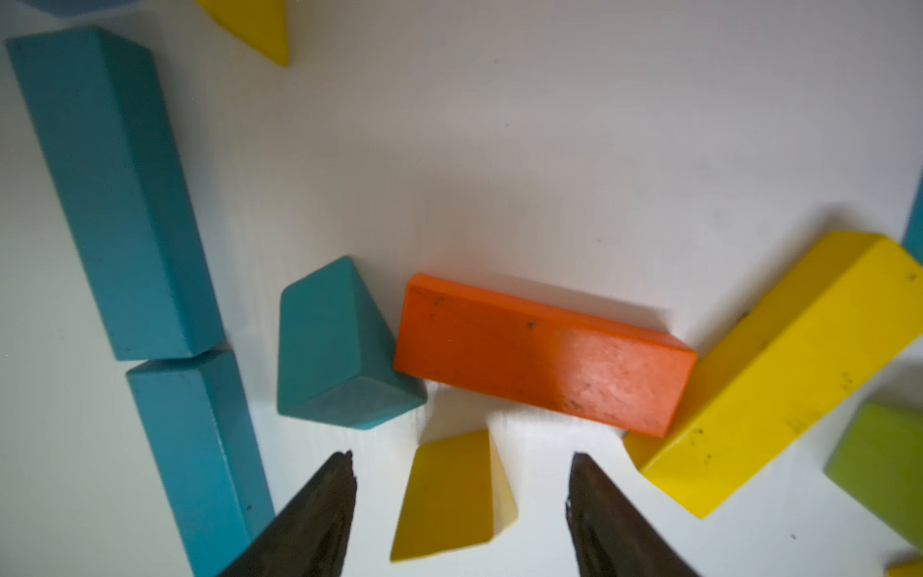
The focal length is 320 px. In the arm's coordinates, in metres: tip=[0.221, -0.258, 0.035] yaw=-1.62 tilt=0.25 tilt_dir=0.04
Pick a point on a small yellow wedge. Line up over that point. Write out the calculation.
Small yellow wedge: pixel (450, 499)
Where the gripper would land: (462, 415)
Gap right in the image: about -0.003 m
Gap up in the image: about -0.007 m
Image right, in the arm's axes = (cos(yaw), sin(yaw)) = (cos(-1.62), sin(-1.62)) = (-0.049, -0.999)
Image up, in the arm's axes = (-sin(yaw), cos(yaw)) = (0.999, -0.049)
Move = gap right * image right + gap up * image up = -0.003 * (-0.049, -0.999) + (-0.007) * (0.999, -0.049) = (-0.007, 0.003) m
Target = tip + move = (0.221, -0.258) + (-0.007, 0.003) = (0.214, -0.255) m
Distance to move = sqrt((-0.007)^2 + 0.003^2) = 0.008 m
Already lined up (within 0.02 m)? 0.008 < 0.02, so yes
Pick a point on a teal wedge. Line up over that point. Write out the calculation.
Teal wedge: pixel (334, 345)
Where the gripper would land: (462, 415)
Gap right in the image: about -0.036 m
Gap up in the image: about 0.034 m
Image right, in the arm's axes = (cos(yaw), sin(yaw)) = (cos(-1.62), sin(-1.62)) = (-0.049, -0.999)
Image up, in the arm's axes = (-sin(yaw), cos(yaw)) = (0.999, -0.049)
Move = gap right * image right + gap up * image up = -0.036 * (-0.049, -0.999) + 0.034 * (0.999, -0.049) = (0.036, 0.034) m
Target = tip + move = (0.221, -0.258) + (0.036, 0.034) = (0.257, -0.224) m
Distance to move = sqrt(0.036^2 + 0.034^2) = 0.050 m
Already lined up (within 0.02 m)? 0.050 >= 0.02, so no
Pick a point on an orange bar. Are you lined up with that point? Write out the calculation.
Orange bar: pixel (540, 354)
Where the gripper would land: (462, 415)
Gap right in the image: about 0.025 m
Gap up in the image: about 0.030 m
Image right, in the arm's axes = (cos(yaw), sin(yaw)) = (cos(-1.62), sin(-1.62)) = (-0.049, -0.999)
Image up, in the arm's axes = (-sin(yaw), cos(yaw)) = (0.999, -0.049)
Move = gap right * image right + gap up * image up = 0.025 * (-0.049, -0.999) + 0.030 * (0.999, -0.049) = (0.029, -0.026) m
Target = tip + move = (0.221, -0.258) + (0.029, -0.026) = (0.250, -0.284) m
Distance to move = sqrt(0.029^2 + (-0.026)^2) = 0.039 m
Lined up (within 0.02 m)? 0.039 >= 0.02, so no
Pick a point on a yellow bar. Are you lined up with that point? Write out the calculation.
Yellow bar: pixel (779, 370)
Where the gripper would land: (462, 415)
Gap right in the image: about 0.093 m
Gap up in the image: about 0.028 m
Image right, in the arm's axes = (cos(yaw), sin(yaw)) = (cos(-1.62), sin(-1.62)) = (-0.049, -0.999)
Image up, in the arm's axes = (-sin(yaw), cos(yaw)) = (0.999, -0.049)
Move = gap right * image right + gap up * image up = 0.093 * (-0.049, -0.999) + 0.028 * (0.999, -0.049) = (0.023, -0.094) m
Target = tip + move = (0.221, -0.258) + (0.023, -0.094) = (0.244, -0.352) m
Distance to move = sqrt(0.023^2 + (-0.094)^2) = 0.097 m
Lined up (within 0.02 m)? 0.097 >= 0.02, so no
